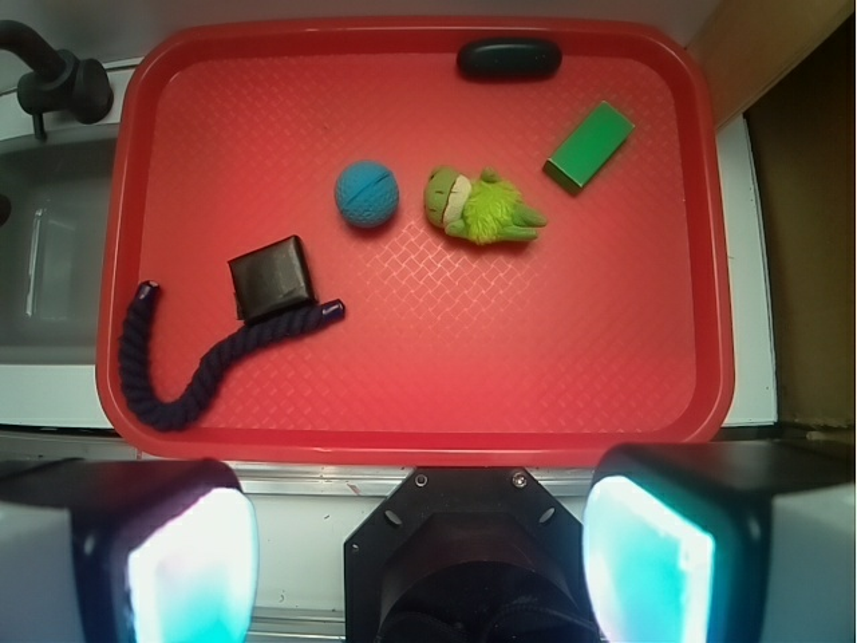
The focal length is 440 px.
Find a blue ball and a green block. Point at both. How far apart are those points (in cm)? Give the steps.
Blue ball: at (367, 193), depth ≈ 27.9 cm
Green block: at (589, 144), depth ≈ 29.8 cm
Gap across the image ≈ 15.7 cm
Depth gap = 29.8 − 27.9 = 1.9 cm
Straight-line distance = √(gap across the image² + depth gap²) = √(15.7² + 1.9²) = 15.8 cm
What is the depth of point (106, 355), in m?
0.290
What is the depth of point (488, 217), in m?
0.277
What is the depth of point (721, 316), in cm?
28.2
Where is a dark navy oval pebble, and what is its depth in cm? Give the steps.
Position in the image: (509, 58)
Edge pixels: (457, 58), (560, 58)
Apparent span = 560 − 457 = 103 px
Actual span ≈ 7.3 cm
Distance from the camera = focal length × actual span ÷ apparent span = 440 × 7.3 ÷ 103 = 31.2 cm
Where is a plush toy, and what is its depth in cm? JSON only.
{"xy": [478, 206], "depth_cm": 27.9}
